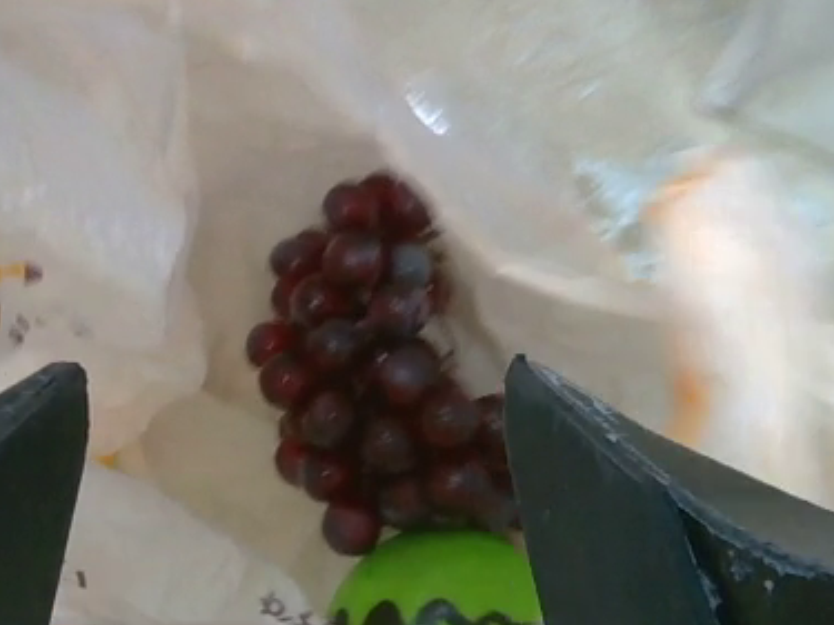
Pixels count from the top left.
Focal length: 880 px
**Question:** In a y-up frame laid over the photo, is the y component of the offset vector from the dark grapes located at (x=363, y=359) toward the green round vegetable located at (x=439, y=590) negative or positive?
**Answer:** negative

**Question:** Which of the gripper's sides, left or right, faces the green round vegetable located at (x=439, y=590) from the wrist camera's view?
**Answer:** right

